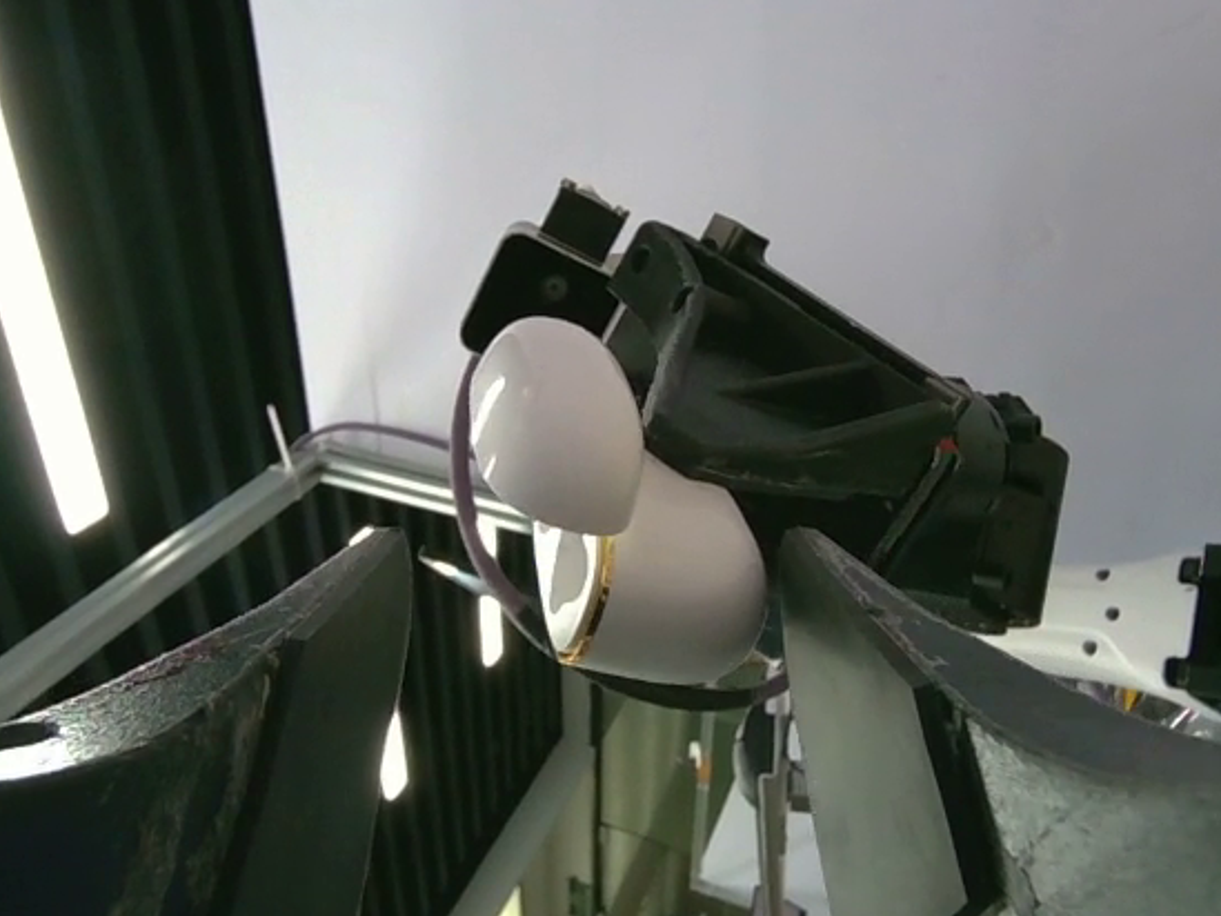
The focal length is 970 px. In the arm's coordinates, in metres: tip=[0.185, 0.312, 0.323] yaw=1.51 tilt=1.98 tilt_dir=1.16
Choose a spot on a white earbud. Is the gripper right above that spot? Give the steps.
White earbud: at (559, 439)
Going straight down, the gripper lands at: (748, 589)
Error right in the picture ≈ -0.017 m
Error up in the picture ≈ -0.030 m (as if seen from straight overhead; perspective puts the point's pixel above the landing spot)
Picture right, in the arm's axes = (cos(yaw), sin(yaw)) = (cos(1.51), sin(1.51)) = (0.061, 0.998)
Picture up, in the arm's axes = (-sin(yaw), cos(yaw)) = (-0.998, 0.061)
Move = error right · picture right + error up · picture up = -0.017 · (0.061, 0.998) + (-0.030) · (-0.998, 0.061) = (0.029, -0.019) m
Target = tip + move = (0.185, 0.312) + (0.029, -0.019) = (0.214, 0.293) m
Length of the move = √(0.029² + (-0.019)²) = 0.035 m
Lined up (within 0.02 m)? 0.035 ≥ 0.02, so no
